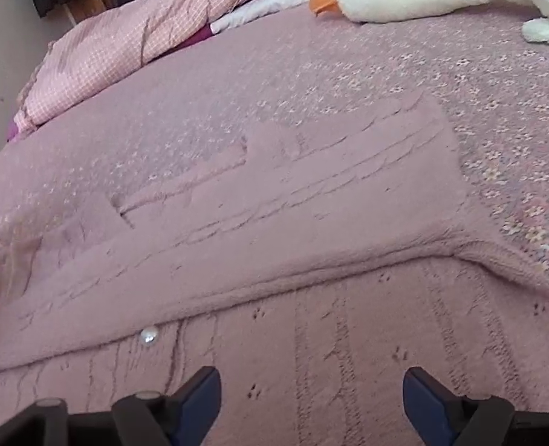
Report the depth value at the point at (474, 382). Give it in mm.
Approximately 156 mm
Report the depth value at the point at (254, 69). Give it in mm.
Approximately 632 mm
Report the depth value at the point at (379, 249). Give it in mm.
Approximately 233 mm
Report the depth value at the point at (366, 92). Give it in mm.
Approximately 420 mm
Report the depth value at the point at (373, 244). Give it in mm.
Approximately 238 mm
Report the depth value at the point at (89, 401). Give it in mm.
Approximately 232 mm
